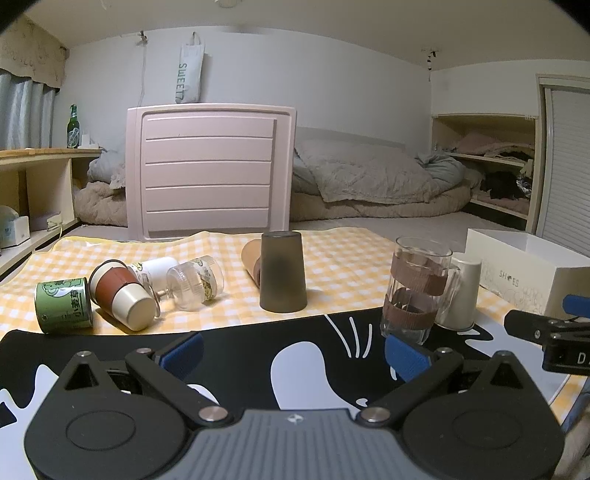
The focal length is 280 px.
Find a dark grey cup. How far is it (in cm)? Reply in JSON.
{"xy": [283, 271], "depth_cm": 40.2}
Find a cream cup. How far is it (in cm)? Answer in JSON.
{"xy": [461, 294], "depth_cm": 34.9}
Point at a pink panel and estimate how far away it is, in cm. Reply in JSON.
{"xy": [210, 177], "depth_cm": 75.9}
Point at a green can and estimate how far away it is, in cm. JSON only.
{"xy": [63, 305], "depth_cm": 26.9}
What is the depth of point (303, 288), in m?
0.43
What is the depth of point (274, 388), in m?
0.26
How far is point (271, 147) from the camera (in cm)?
77.6
